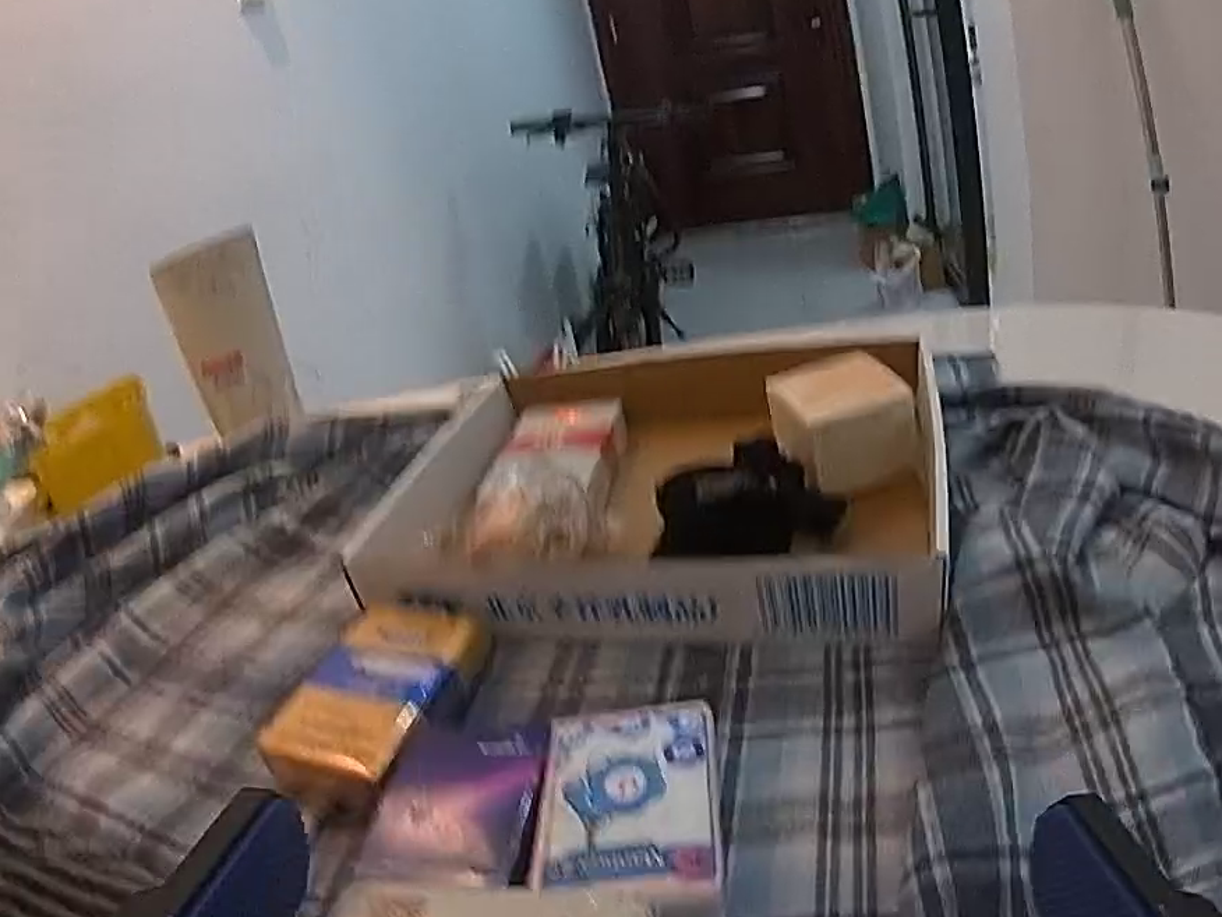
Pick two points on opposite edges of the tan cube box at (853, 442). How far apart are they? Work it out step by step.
Actual span ≈ 6.5 cm
Edge pixels: (826, 359), (870, 492)
Span in the image = √((870 - 826)² + (492 - 359)²) = 140 px
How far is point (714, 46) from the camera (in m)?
3.580
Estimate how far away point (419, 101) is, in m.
1.789
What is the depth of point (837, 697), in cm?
28.4
